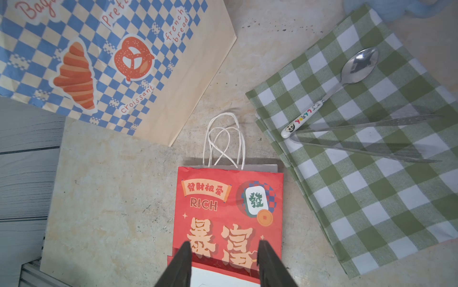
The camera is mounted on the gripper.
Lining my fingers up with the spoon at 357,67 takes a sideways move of 19.9 cm to the right.
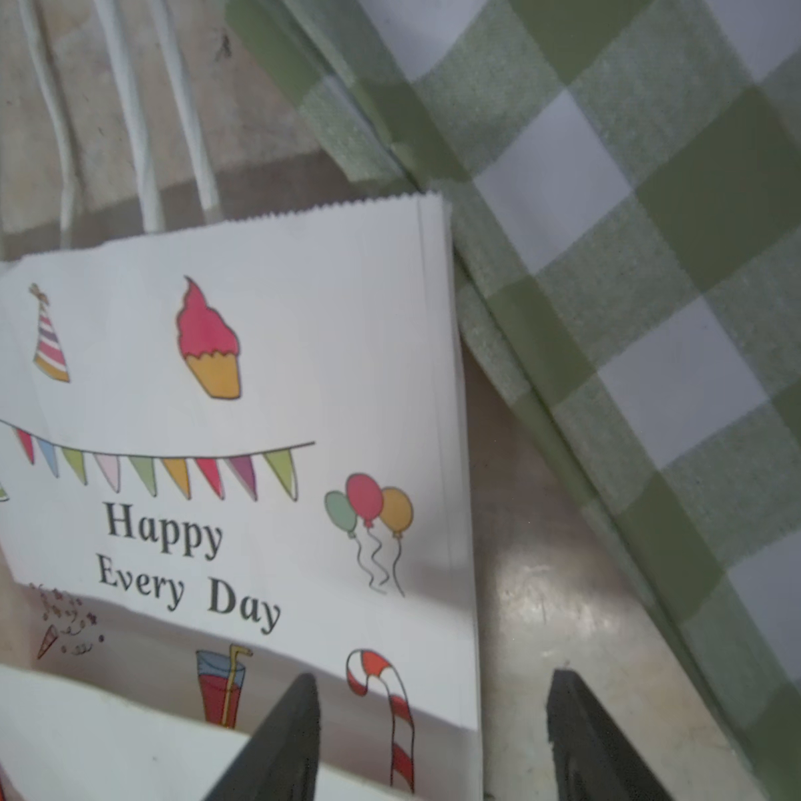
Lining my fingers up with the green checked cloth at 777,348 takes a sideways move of 6.2 cm to the right.
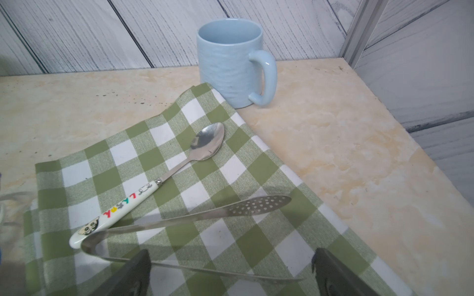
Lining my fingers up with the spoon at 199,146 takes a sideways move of 4.1 cm to the left.
